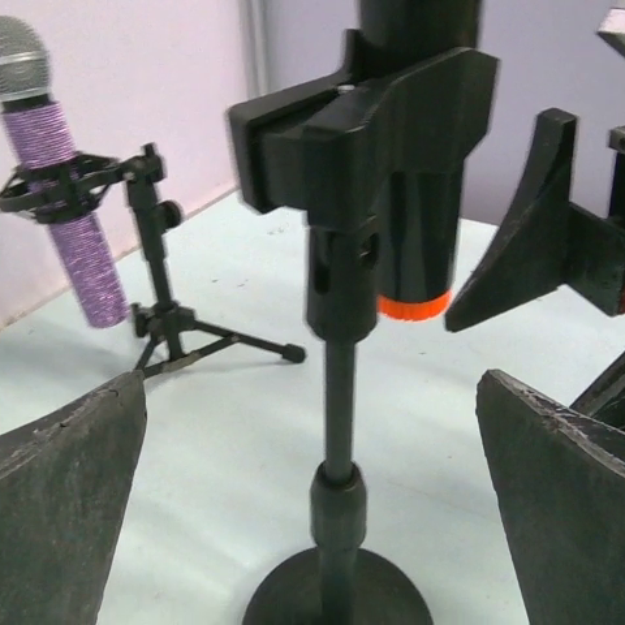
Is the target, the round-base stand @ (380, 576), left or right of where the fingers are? Right
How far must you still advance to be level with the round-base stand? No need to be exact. 14 millimetres
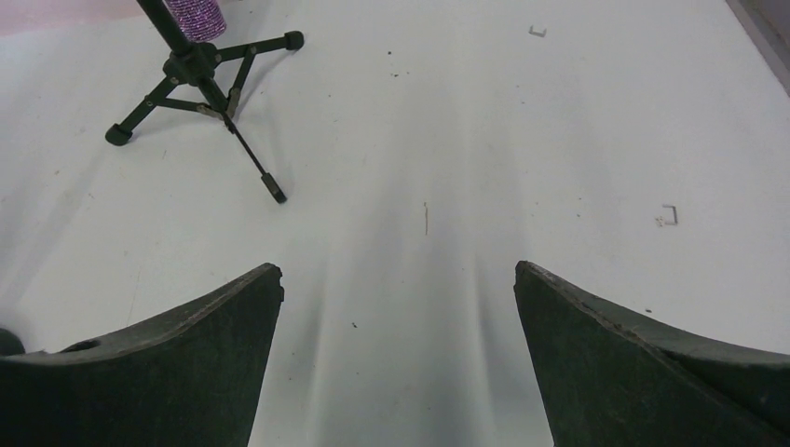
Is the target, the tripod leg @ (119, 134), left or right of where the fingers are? Left
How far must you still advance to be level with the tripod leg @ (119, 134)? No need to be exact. 200 millimetres
